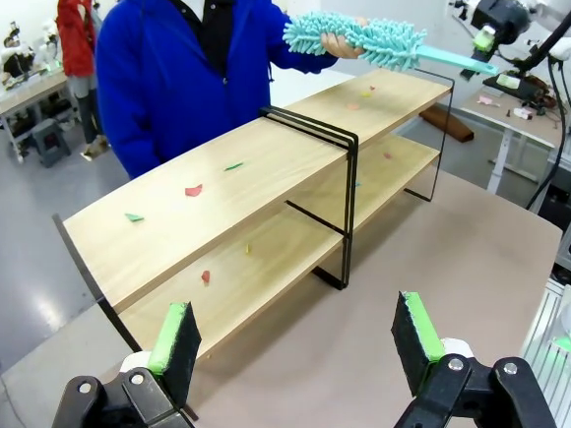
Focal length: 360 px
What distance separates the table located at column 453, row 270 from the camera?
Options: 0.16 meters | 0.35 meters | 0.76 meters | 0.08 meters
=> 0.76 meters
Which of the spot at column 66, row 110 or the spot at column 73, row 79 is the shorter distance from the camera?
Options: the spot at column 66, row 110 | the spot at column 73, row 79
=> the spot at column 73, row 79
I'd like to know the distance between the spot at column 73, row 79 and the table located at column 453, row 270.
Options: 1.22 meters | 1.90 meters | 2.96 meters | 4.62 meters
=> 2.96 meters
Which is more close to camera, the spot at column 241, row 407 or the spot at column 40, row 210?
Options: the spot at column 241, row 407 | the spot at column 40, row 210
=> the spot at column 241, row 407
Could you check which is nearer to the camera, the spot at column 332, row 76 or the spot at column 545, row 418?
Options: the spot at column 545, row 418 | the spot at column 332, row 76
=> the spot at column 545, row 418
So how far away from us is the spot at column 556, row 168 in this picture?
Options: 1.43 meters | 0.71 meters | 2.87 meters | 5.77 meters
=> 1.43 meters
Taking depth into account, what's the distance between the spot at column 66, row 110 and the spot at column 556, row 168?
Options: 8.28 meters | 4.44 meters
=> 4.44 meters
